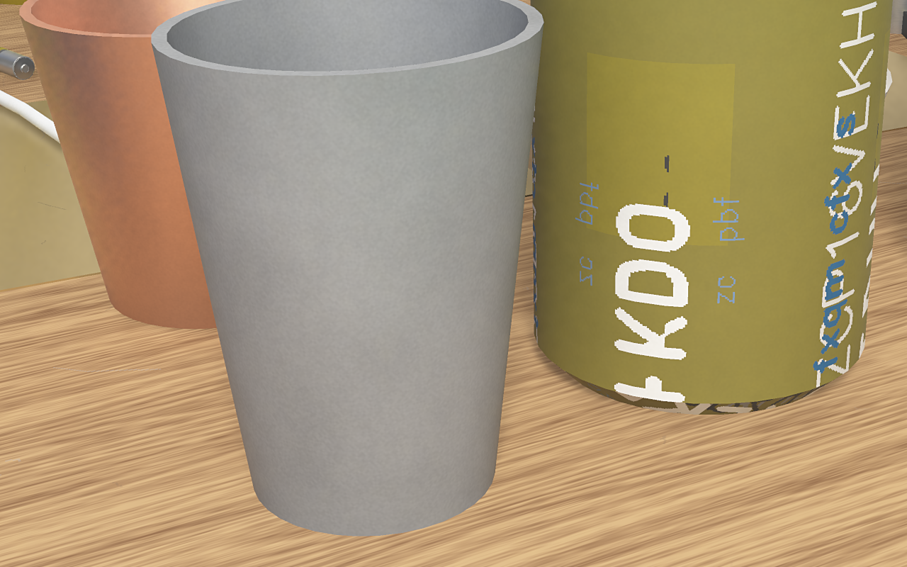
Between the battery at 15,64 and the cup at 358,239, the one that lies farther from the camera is the battery.
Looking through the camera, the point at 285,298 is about 29.1 cm away.
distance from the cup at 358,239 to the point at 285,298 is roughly 2.0 cm
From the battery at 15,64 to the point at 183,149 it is 40.0 cm.
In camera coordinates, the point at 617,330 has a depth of 35.4 cm.
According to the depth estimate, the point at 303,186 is 27.7 cm from the camera.
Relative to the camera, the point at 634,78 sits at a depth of 32.8 cm.
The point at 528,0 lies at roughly 78.4 cm from the camera.
